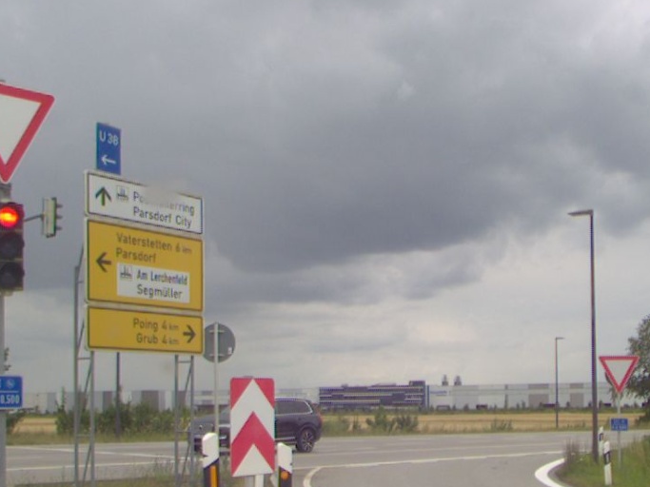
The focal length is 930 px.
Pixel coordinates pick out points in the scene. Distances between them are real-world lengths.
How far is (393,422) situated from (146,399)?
64.0 feet

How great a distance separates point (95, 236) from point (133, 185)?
0.98 meters

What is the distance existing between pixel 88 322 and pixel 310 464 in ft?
41.3

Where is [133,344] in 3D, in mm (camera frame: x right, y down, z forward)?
(-2623, 1357, 13015)

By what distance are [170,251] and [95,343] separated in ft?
6.02

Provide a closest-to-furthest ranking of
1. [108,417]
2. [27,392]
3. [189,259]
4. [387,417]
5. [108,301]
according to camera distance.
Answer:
[27,392], [108,301], [189,259], [108,417], [387,417]

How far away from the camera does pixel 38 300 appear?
41.2 ft

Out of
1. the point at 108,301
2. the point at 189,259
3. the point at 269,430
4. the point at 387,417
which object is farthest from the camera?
the point at 387,417

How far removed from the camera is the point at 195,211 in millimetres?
14193

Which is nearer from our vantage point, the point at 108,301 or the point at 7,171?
the point at 7,171

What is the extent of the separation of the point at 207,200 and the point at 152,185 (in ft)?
2.90

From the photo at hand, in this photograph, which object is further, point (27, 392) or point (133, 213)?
point (133, 213)

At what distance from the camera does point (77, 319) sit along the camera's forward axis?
12.8 m

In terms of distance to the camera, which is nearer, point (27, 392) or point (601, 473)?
point (27, 392)

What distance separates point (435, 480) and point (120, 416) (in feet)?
68.3

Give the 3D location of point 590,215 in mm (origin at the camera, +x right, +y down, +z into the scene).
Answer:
(7528, -769, 26341)

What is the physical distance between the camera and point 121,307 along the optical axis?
12.9m

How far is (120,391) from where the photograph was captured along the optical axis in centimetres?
3813

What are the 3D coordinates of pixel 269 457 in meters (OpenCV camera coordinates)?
(-0.45, 1.69, 7.59)

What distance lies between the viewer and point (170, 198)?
13.8 metres

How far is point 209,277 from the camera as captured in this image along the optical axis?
16195mm

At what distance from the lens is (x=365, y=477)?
20.4 metres

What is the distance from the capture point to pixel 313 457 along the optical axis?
90.6ft
